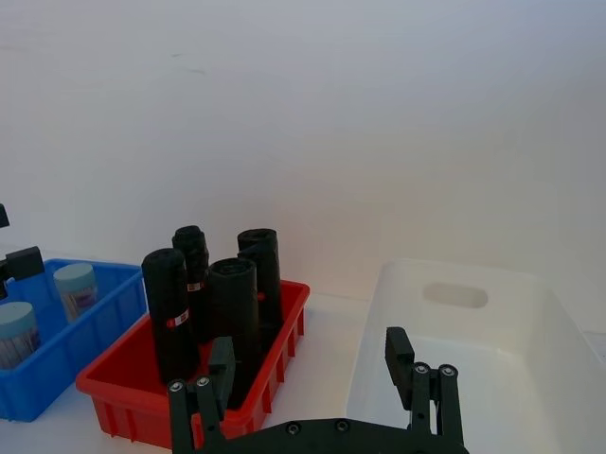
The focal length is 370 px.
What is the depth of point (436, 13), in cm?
43.7
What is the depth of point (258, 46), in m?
0.51
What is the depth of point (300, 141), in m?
0.54
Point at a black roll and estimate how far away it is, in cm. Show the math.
Location: (165, 276)
Edge pixels: (150, 318), (188, 312)
Apparent size = √((188 − 150)² + (318 − 312)²) = 38 px
True size ≈ 3.9 cm
Depth = focal length × true size ÷ apparent size = 370 × 3.9 ÷ 38 = 38.0 cm
